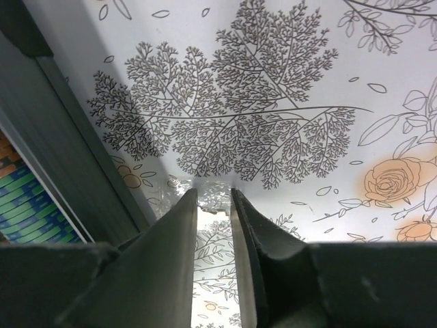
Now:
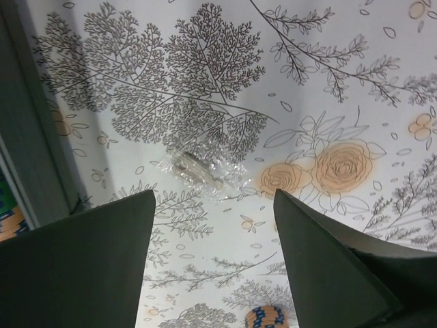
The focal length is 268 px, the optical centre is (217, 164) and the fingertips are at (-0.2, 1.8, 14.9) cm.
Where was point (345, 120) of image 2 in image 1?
out of view
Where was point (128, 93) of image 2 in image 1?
[185, 128]
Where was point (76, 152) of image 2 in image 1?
[151, 201]
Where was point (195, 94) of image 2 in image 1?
[258, 108]
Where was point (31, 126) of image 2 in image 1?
[101, 188]
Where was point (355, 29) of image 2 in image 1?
out of view
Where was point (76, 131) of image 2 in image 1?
[146, 180]
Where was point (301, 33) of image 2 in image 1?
out of view
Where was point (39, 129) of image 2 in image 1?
[110, 189]
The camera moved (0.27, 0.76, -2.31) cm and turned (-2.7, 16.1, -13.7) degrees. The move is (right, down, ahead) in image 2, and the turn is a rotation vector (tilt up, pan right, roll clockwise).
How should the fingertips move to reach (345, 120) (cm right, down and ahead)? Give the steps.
Same point in image 1: out of view, so can't triangulate
Estimated depth ≈ 16.0 cm
Right of the camera = (x - centre x) × depth / focal length = (345 - 217) × 16.0 / 268 = 7.6 cm
Down from the camera = (y - centre y) × depth / focal length = (120 - 164) × 16.0 / 268 = -2.6 cm
From the fingertips = (right, down, depth) - fingertips = (7.6, -2.6, 16.0) - (-0.2, 1.8, 14.9) = (7.8, -4.4, 1.1) cm
If I closed now, would that point be between the fingertips? no
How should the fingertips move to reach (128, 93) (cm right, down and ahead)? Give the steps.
Same point in image 1: (185, 128)
Lens distortion: small, but the point shifts too little to triangulate reliably
Estimated depth ≈ 15.0 cm
Right of the camera = (x - centre x) × depth / focal length = (128 - 217) × 15.0 / 268 = -5.0 cm
Down from the camera = (y - centre y) × depth / focal length = (93 - 164) × 15.0 / 268 = -4.0 cm
From the fingertips = (right, down, depth) - fingertips = (-5.0, -4.0, 15.0) - (-0.2, 1.8, 14.9) = (-4.8, -5.8, 0.1) cm
If I closed now, would that point be between the fingertips? no
